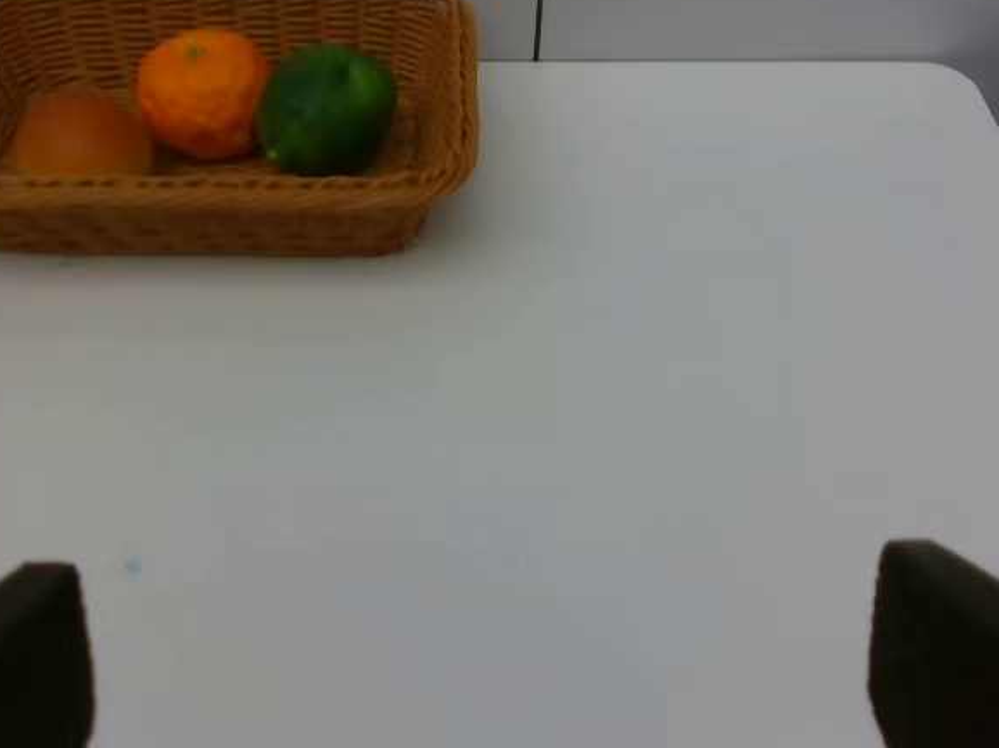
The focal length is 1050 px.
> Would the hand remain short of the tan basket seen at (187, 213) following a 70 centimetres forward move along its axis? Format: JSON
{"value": false}
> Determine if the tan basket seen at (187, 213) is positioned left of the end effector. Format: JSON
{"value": true}
